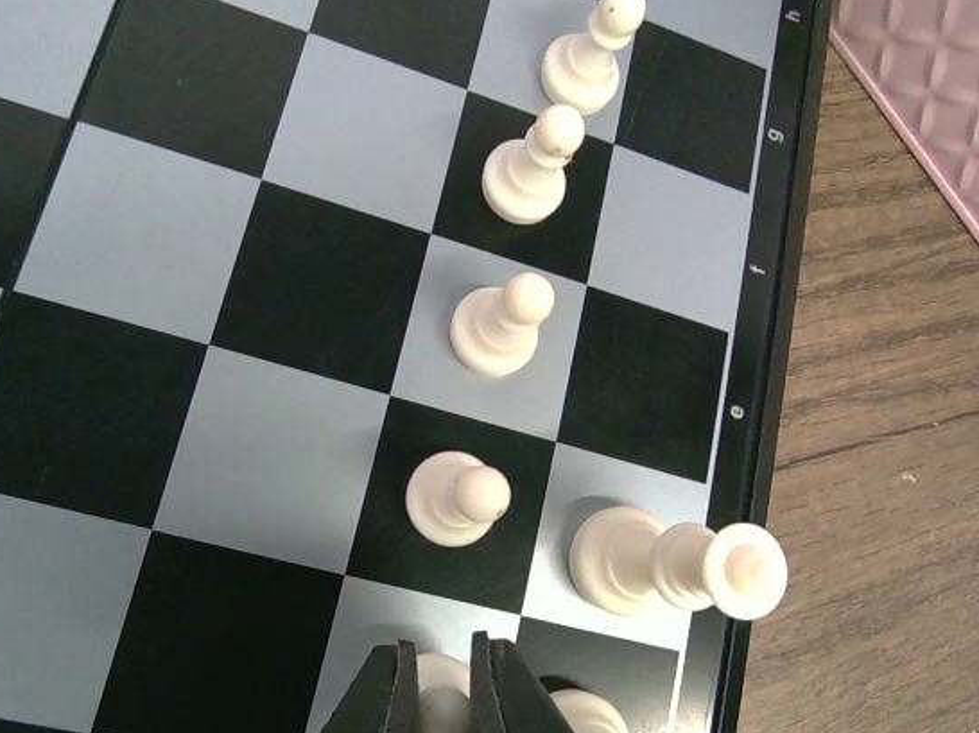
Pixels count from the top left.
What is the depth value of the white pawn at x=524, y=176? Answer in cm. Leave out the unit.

12.6

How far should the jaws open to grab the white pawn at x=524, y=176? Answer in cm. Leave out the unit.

1.4

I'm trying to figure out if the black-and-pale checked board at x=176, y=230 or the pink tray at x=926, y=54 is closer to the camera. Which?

black-and-pale checked board

